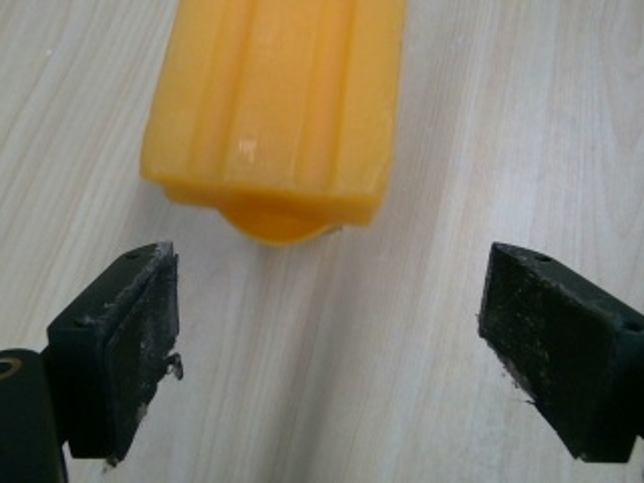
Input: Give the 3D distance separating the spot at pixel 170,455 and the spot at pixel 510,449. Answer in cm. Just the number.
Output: 13.9
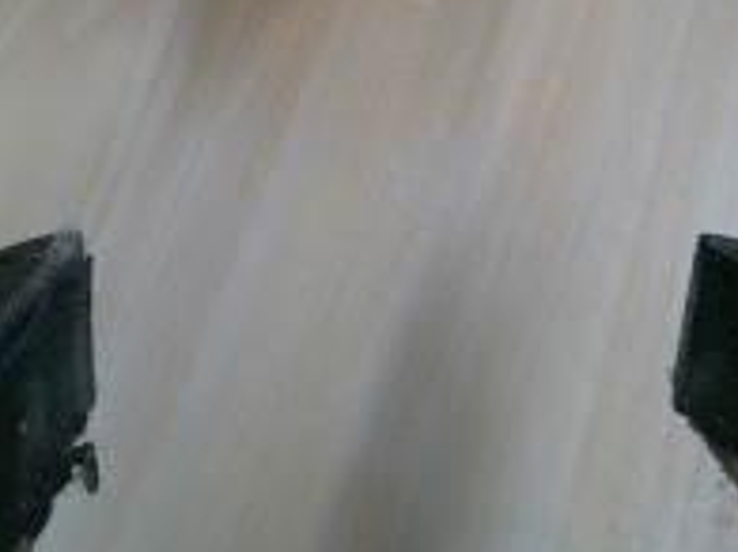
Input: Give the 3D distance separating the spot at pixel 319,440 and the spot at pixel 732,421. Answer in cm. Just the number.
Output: 9.6
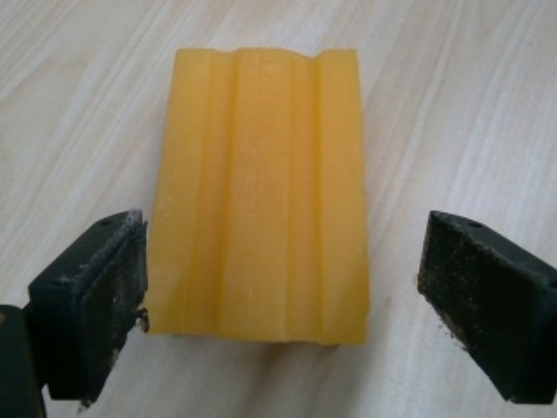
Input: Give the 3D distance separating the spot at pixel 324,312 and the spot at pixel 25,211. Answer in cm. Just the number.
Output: 13.3
